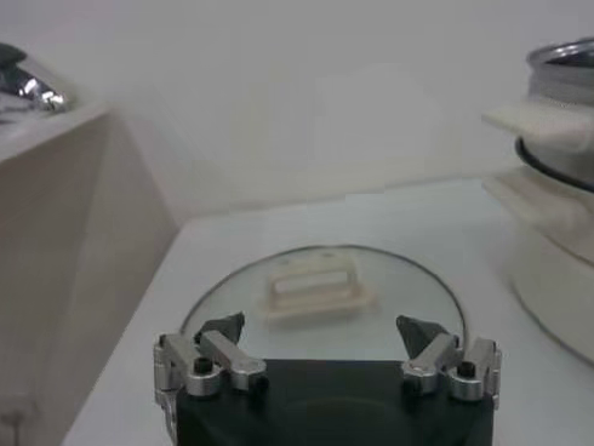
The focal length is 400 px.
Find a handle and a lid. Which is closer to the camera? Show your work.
Handle: at (569, 127), depth ≈ 23.3 cm
Lid: at (321, 297), depth ≈ 38.0 cm
Depths: 23.3 < 38.0
Closer: handle
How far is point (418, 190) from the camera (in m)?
0.63
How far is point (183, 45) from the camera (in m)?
0.56
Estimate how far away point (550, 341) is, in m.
0.34
